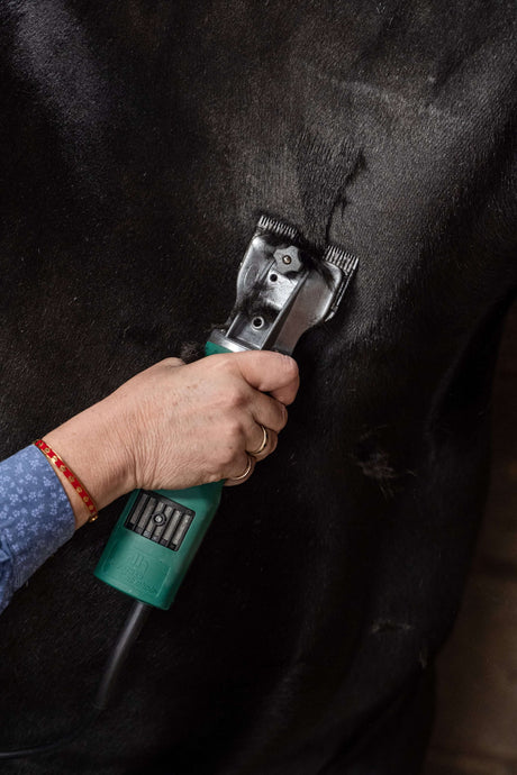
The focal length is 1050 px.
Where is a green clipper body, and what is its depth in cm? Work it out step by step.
Location: (250, 325)
Edge pixels: (128, 594), (304, 244)
Size in the image = √((304 − 128)² + (594 − 244)²) = 392 px
Actual size ≈ 28.4 cm
Depth = focal length × actual size ÷ size in the image = 1050 × 28.4 ÷ 392 = 76.1 cm
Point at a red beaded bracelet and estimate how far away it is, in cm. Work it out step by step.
Location: (69, 477)
Edge pixels: (39, 439), (98, 516)
Size in the image = √((98 − 39)² + (516 − 439)²) = 97 px
Actual size ≈ 6.4 cm
Depth = focal length × actual size ÷ size in the image = 1050 × 6.4 ÷ 97 = 69.3 cm
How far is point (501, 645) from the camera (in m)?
1.03
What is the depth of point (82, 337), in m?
0.80
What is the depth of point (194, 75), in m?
0.79
